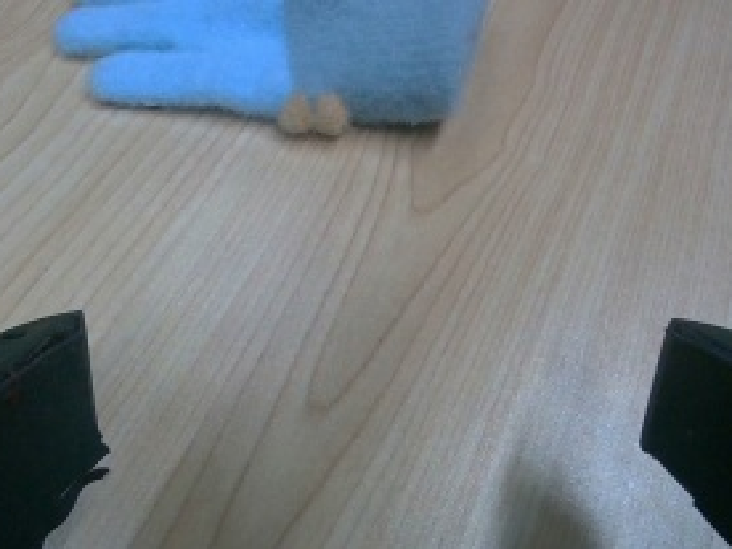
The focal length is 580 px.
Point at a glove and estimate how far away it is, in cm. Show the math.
Position in the image: (322, 64)
Endpoints: (94, 67), (468, 67)
Size in pixels = 468 - 94 = 374 px
True size ~ 10.4 cm
Depth = focal length * true size / size in pixels = 580 * 10.4 / 374 = 16.1 cm
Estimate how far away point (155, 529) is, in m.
0.105
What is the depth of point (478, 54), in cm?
17.6
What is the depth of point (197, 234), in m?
0.139
